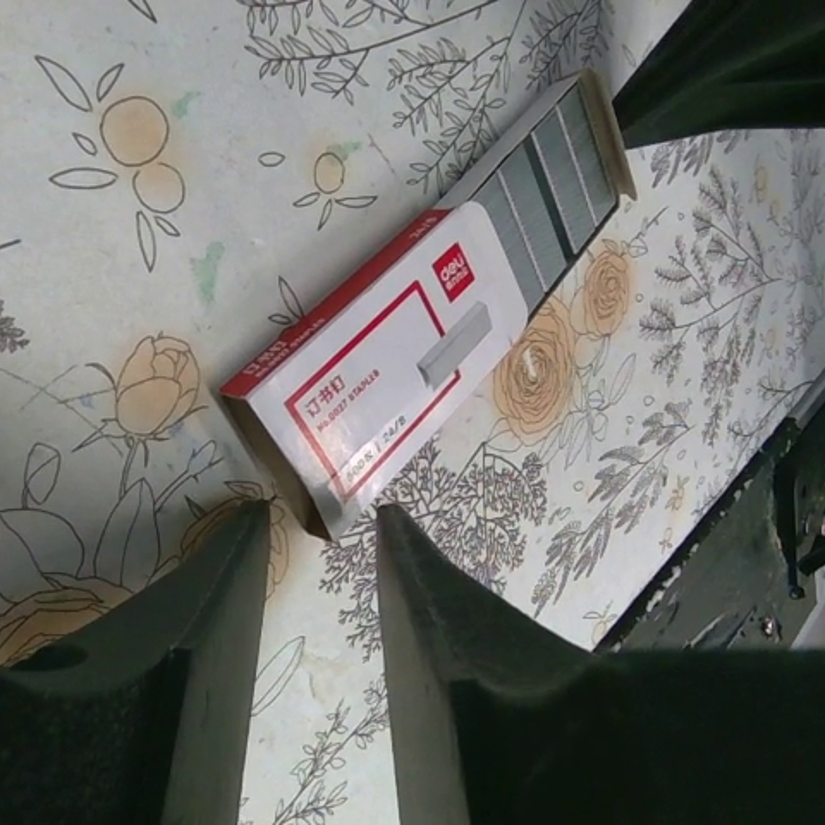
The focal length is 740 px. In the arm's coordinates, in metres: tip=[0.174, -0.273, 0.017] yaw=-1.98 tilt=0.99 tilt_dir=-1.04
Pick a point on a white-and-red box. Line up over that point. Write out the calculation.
White-and-red box: pixel (358, 382)
Spot straight below the gripper: (322, 513)
Offset right in the picture ≈ 0.007 m
Offset up in the picture ≈ 0.026 m
Picture right, in the arm's axes = (cos(yaw), sin(yaw)) = (cos(-1.98), sin(-1.98)) = (-0.398, -0.917)
Picture up, in the arm's axes = (-sin(yaw), cos(yaw)) = (0.917, -0.398)
Move = offset right · picture right + offset up · picture up = 0.007 · (-0.398, -0.917) + 0.026 · (0.917, -0.398) = (0.021, -0.017) m
New position = tip + move = (0.174, -0.273) + (0.021, -0.017) = (0.195, -0.290) m
Distance to move = √(0.021² + (-0.017)²) = 0.027 m
Lined up before moving (within 0.02 m)? 0.027 ≥ 0.02, so no
